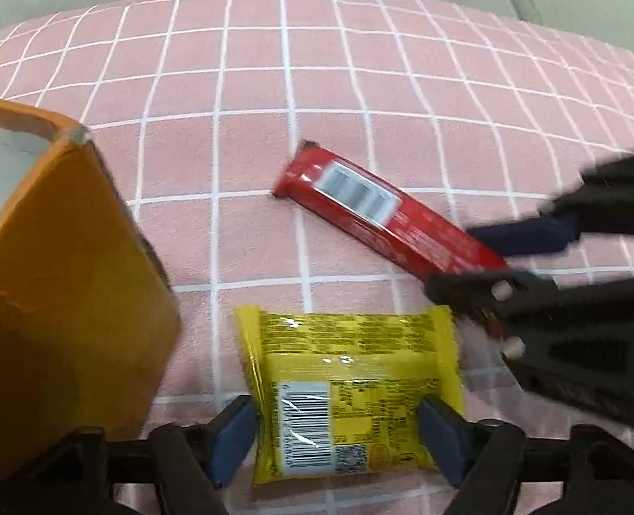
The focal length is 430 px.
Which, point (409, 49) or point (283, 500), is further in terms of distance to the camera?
point (409, 49)

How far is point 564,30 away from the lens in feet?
1.10

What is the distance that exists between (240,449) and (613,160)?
17.6cm

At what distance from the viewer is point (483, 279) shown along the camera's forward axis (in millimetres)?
146

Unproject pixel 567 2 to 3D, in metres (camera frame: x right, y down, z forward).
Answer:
(0.269, -0.293, 0.359)

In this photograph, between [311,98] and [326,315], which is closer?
[326,315]

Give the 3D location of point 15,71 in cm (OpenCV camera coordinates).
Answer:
(-19.0, -12.3, 20.7)

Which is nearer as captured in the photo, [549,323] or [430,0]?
[549,323]

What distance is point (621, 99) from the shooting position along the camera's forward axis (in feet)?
0.87

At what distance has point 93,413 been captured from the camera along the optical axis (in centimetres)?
9.9

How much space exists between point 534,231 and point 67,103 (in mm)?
235

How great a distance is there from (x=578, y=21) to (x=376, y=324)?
0.42 metres

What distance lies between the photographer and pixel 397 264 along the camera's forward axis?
0.17 m

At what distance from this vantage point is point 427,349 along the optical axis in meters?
0.15

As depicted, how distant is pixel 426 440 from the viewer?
0.388 feet

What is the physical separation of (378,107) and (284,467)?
6.75 inches

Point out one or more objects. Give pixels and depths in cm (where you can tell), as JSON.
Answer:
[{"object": "orange cardboard box", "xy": [44, 291]}, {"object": "yellow snack packet", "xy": [352, 384], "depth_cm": 13.8}, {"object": "pink checked cloth", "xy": [311, 87], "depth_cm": 21.2}]

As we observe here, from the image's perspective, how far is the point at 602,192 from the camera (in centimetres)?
14.0
